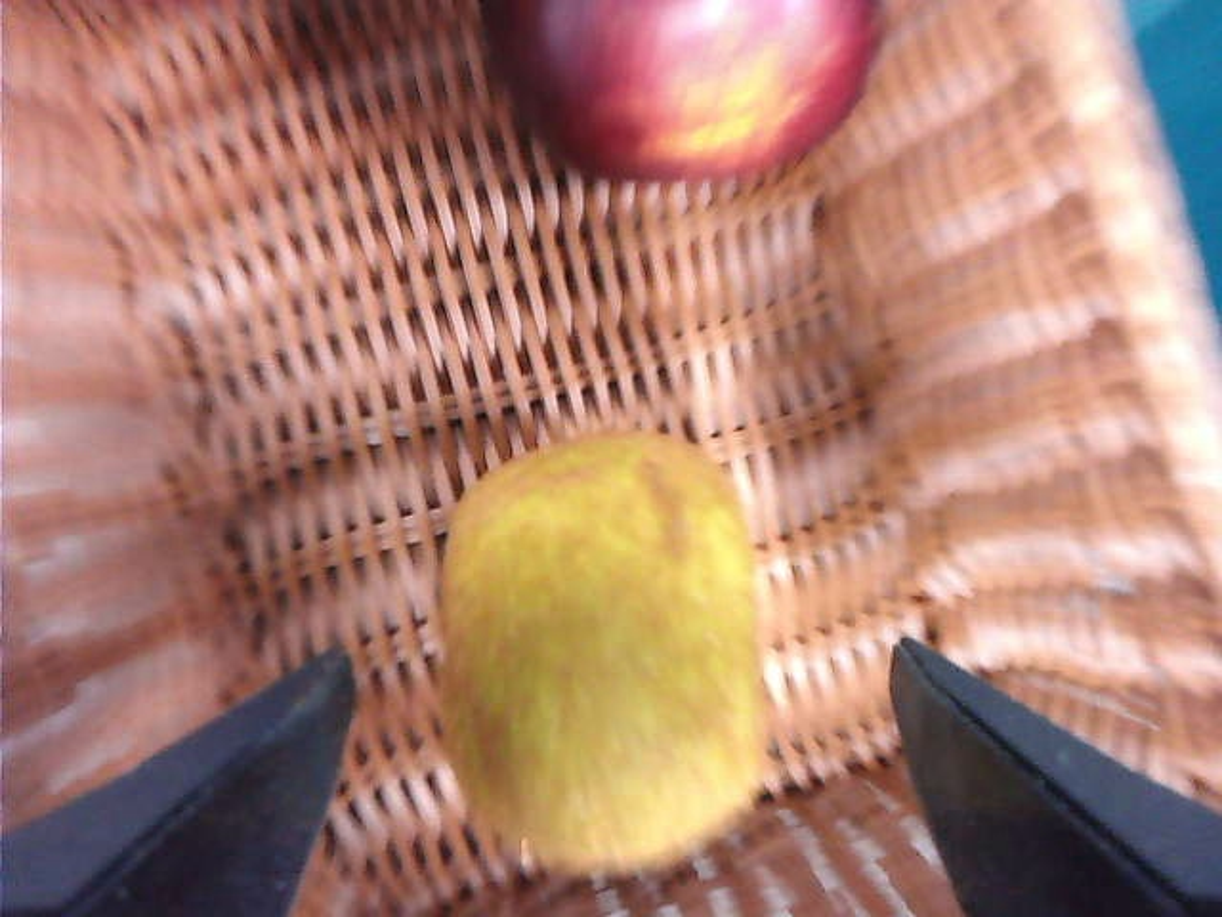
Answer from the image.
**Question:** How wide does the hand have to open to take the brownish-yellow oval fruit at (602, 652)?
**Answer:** The width of the brownish-yellow oval fruit at (602, 652) is 5.0 centimetres.

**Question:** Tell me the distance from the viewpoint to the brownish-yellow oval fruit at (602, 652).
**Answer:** The camera is separated from the brownish-yellow oval fruit at (602, 652) by 12.6 centimetres.

